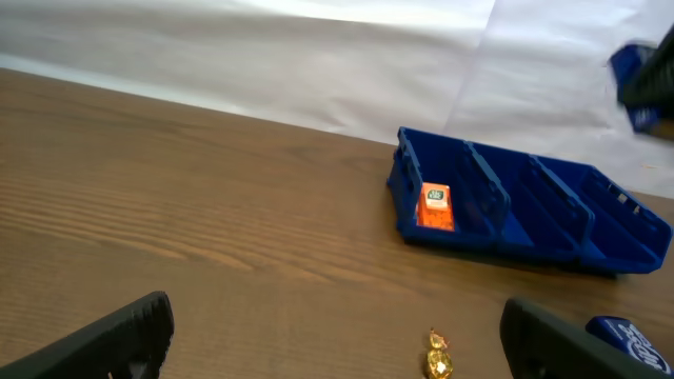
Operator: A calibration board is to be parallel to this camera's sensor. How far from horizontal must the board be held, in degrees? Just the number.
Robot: 58
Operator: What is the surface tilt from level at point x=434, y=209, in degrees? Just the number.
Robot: 34
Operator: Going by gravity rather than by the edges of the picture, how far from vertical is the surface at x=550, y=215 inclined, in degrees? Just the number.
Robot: 5
